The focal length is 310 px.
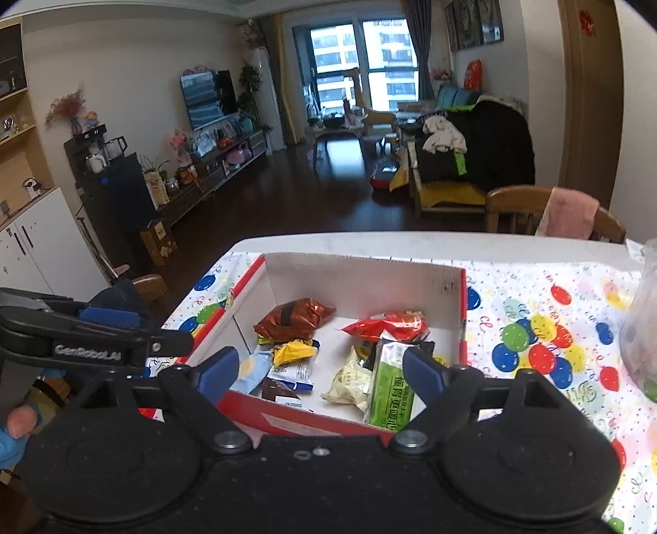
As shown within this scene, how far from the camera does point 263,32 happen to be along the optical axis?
351.5 centimetres

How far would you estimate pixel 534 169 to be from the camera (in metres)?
1.58

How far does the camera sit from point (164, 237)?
7.214 ft

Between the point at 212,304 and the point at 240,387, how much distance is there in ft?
0.75

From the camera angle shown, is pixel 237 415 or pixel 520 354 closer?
pixel 237 415

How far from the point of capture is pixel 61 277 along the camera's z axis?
1.39 metres

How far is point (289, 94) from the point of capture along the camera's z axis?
418.9cm

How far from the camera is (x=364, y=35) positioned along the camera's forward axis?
3559mm

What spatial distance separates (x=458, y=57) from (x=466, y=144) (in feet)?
7.92

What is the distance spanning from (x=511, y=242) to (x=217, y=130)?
3.87 meters

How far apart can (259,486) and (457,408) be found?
0.169 ft

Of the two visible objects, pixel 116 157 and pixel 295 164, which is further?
pixel 295 164

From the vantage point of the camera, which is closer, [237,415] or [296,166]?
[237,415]

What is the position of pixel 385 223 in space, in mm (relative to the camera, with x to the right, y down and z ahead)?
(451, -409, 2156)

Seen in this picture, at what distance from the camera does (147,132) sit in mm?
2364

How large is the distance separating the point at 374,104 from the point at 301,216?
300.2 centimetres

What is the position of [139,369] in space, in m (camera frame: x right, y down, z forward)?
(-0.098, 0.048, 0.138)

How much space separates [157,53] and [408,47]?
11.506 feet

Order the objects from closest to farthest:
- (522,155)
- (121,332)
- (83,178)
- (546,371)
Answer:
(121,332), (546,371), (522,155), (83,178)

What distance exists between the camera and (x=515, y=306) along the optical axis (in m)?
0.41

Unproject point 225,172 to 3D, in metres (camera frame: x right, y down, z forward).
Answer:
(-1.128, -1.244, 3.282)

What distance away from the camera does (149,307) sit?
2.131 ft

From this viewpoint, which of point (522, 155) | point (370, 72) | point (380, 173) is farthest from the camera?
point (370, 72)
